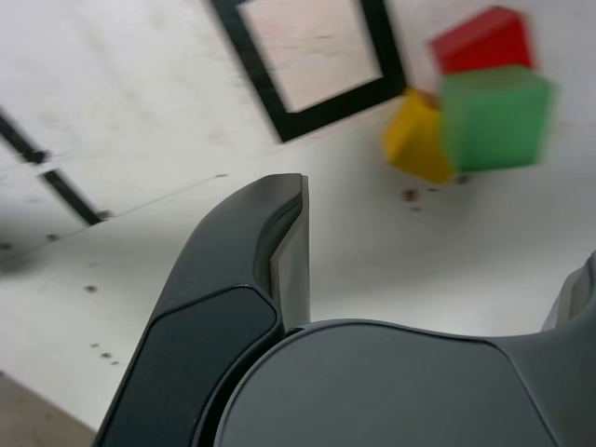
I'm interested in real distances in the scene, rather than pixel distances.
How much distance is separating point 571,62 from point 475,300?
0.212 m

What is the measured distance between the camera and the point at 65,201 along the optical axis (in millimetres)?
306

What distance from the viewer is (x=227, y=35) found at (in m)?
0.222

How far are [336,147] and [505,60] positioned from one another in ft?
0.370

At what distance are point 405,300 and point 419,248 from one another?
66 mm

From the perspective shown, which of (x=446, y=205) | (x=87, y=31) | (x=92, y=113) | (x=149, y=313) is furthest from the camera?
(x=149, y=313)

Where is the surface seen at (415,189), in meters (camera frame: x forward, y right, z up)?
(0.278, 0.092, 0.027)

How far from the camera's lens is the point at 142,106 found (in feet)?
0.827

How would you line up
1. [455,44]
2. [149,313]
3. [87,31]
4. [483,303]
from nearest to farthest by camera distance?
[455,44] < [87,31] < [483,303] < [149,313]

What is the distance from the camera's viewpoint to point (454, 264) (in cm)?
32.0

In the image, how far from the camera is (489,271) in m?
0.322

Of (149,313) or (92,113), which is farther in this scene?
(149,313)

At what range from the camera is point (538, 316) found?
35.2cm

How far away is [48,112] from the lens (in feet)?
0.849

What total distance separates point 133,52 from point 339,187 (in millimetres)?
168

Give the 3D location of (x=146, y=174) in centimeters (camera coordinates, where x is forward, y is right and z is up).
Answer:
(28.5, -11.7, 3.9)

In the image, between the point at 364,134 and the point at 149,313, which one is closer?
the point at 364,134

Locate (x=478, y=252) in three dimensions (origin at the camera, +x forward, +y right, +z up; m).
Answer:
(0.311, 0.157, -0.025)

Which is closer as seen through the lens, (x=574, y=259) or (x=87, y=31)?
(x=87, y=31)

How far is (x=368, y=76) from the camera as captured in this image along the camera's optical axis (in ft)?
0.759

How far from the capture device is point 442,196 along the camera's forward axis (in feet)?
0.919

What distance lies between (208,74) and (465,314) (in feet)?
1.038

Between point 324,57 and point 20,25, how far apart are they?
191 millimetres
